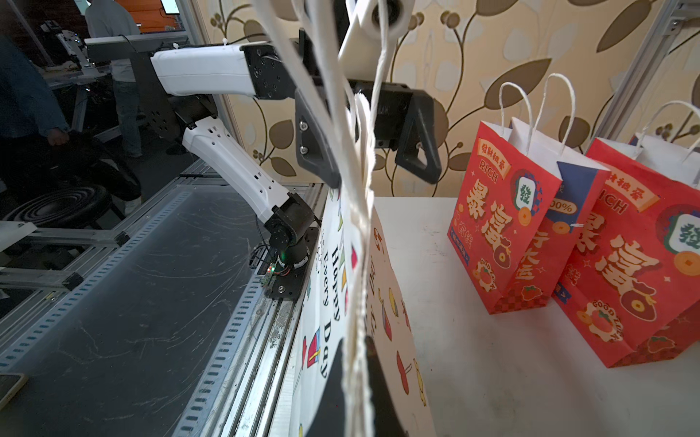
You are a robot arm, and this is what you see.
Depth reading at the spot at pixel [575, 298]?
A: 20 cm B: 89 cm C: 10 cm D: 42 cm
Answer:
D: 42 cm
How far are the spot at pixel [237, 77] and the spot at pixel [614, 115] from each other?
A: 83 cm B: 182 cm
Answer:
A: 83 cm
Depth order question: does the spot at pixel [237, 77] come after the spot at pixel [93, 211] going away from the camera?
A: Yes B: No
Answer:
B: No
